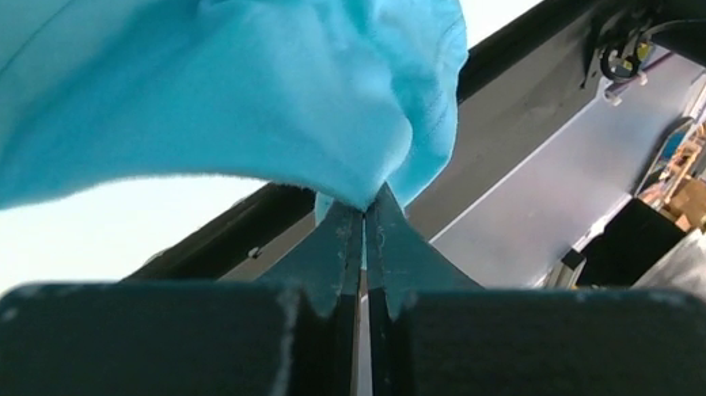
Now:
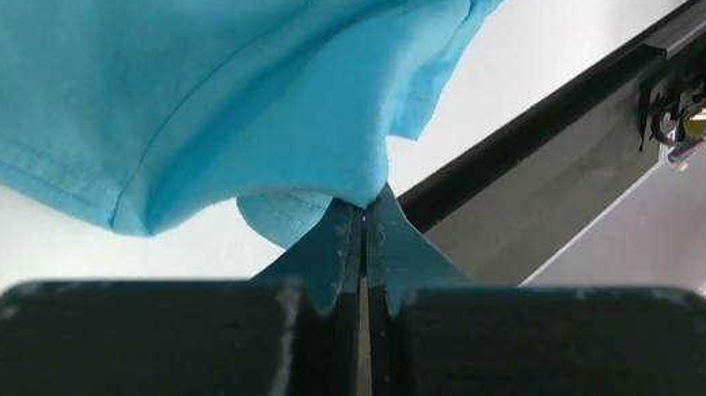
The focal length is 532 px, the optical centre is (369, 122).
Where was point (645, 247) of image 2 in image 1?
[570, 178]
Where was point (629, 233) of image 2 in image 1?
[557, 167]
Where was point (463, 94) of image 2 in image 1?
hidden
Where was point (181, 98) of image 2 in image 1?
[30, 32]
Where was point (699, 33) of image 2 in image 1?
out of view
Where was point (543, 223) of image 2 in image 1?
[479, 162]
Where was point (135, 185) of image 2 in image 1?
out of view
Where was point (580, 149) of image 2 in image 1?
[524, 87]
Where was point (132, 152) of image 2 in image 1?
out of view
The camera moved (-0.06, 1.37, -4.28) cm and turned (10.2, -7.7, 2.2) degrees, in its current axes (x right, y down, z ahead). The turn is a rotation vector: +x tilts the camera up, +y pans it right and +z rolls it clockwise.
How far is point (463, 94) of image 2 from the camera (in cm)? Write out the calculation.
In image 1: hidden, so can't triangulate
Depth ≈ 28.4 cm
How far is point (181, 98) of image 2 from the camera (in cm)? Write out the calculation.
In image 1: (30, 32)
Lens distortion: small
With the camera's turn undone = (30, 32) rotated by (-10.2, 7.7, -2.2) degrees = (125, 141)
Parallax in x = 125 - 181 = -56 px
Pixels from centre = 125 - 369 = -244 px
Depth = (focal length · move right - pixels from centre · move ahead) / parallax = (532 · (-0.06) - (-244) · (-4.28)) / (-56) = (-31.92 - 1044.32) / (-56) = -1076.24 / (-56) = 19.2 cm
